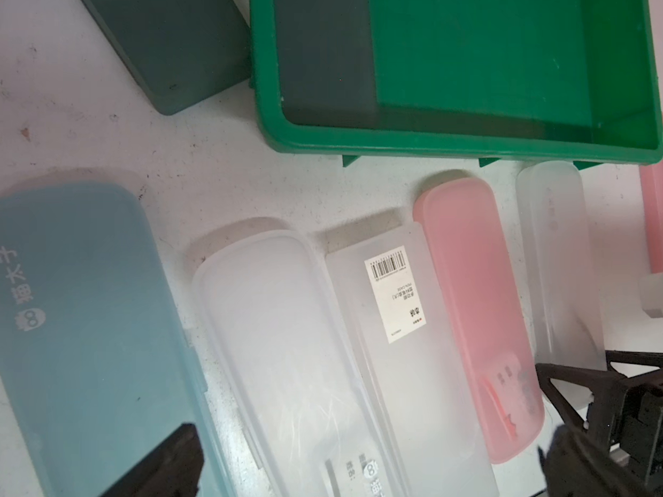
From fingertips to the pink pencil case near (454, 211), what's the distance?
About 0.212 m from the pink pencil case near (454, 211).
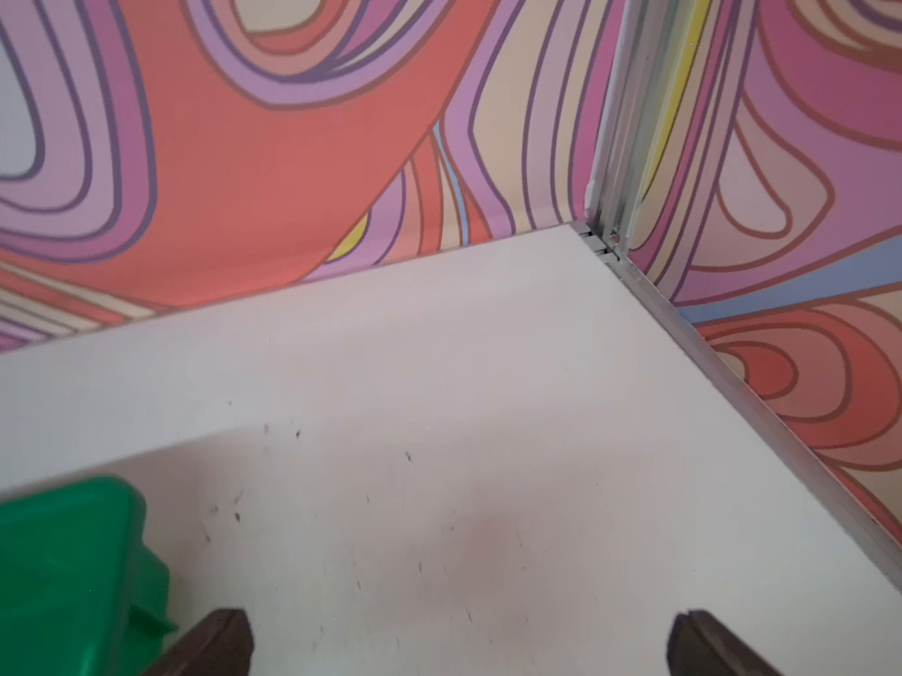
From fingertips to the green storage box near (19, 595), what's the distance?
About 0.232 m from the green storage box near (19, 595).
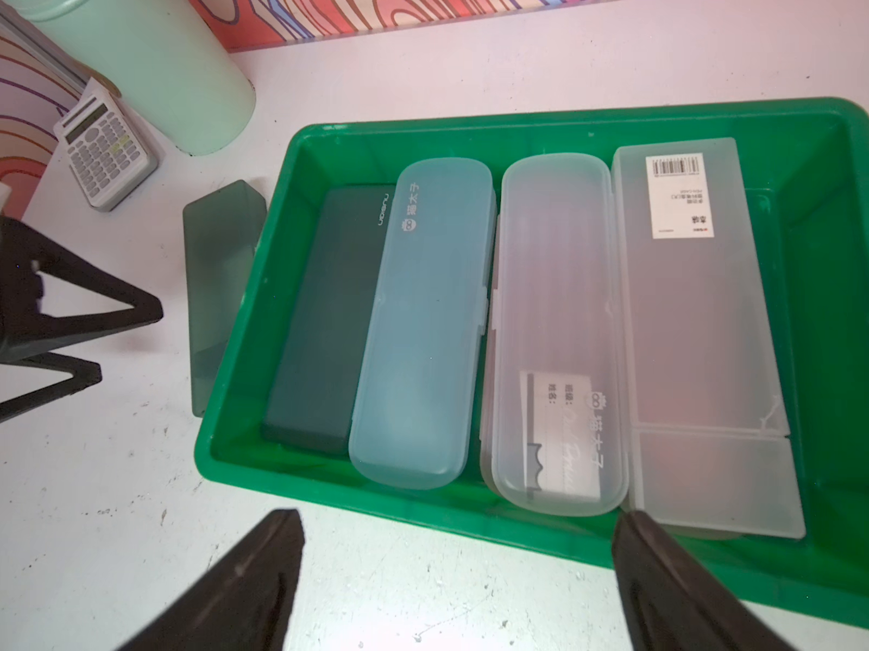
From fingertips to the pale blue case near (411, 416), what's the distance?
About 0.138 m from the pale blue case near (411, 416).
